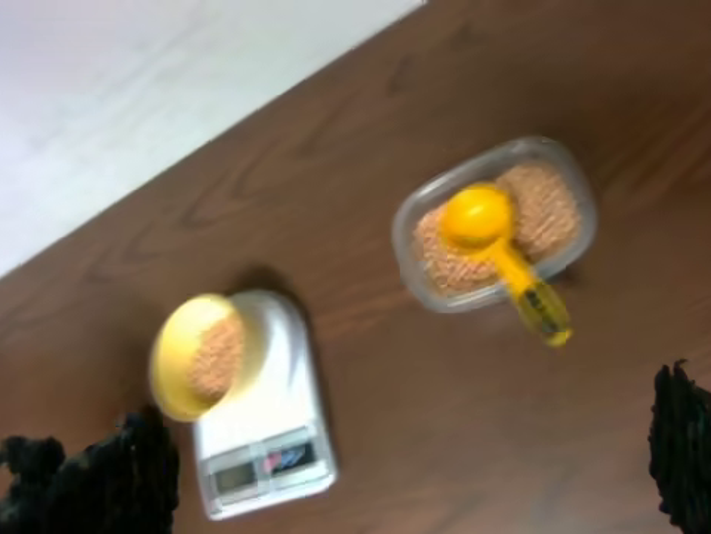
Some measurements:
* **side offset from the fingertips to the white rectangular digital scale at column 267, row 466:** left by 0.131 meters
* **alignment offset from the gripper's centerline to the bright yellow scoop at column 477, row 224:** right by 0.070 meters / down by 0.073 meters
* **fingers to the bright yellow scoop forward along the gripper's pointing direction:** 0.330 meters
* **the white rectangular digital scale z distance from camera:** 0.484 meters
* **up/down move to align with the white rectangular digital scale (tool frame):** down by 0.315 meters
